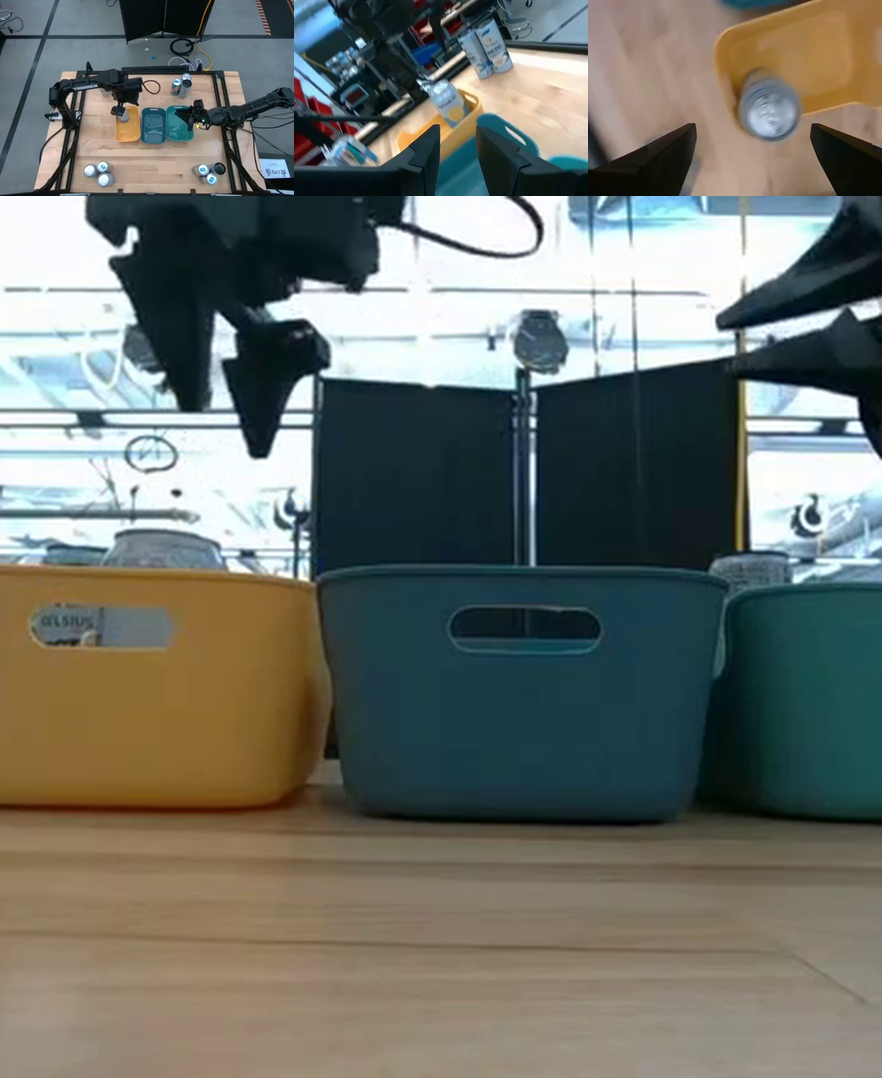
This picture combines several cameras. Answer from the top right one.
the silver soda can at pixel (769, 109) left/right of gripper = Right.
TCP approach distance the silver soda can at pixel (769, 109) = 6 centimetres.
